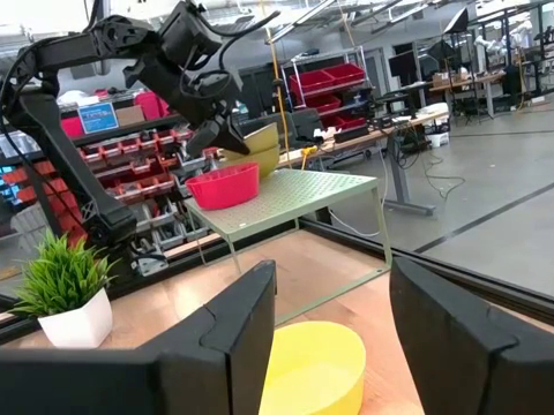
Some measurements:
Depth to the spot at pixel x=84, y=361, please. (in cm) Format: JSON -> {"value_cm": 3.6}
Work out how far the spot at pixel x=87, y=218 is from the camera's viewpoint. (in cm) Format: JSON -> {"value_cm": 67.4}
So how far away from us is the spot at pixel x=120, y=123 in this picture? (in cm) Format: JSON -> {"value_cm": 213.3}
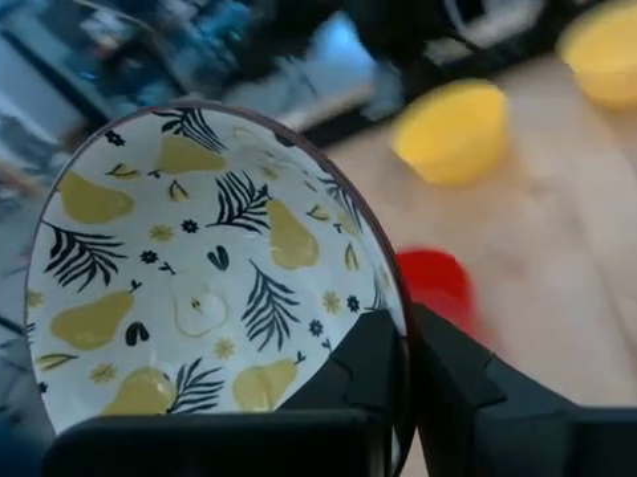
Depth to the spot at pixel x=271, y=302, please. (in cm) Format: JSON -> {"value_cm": 14.9}
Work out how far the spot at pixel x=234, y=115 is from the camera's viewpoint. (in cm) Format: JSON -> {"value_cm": 11.4}
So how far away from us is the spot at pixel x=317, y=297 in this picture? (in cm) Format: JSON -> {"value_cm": 13.9}
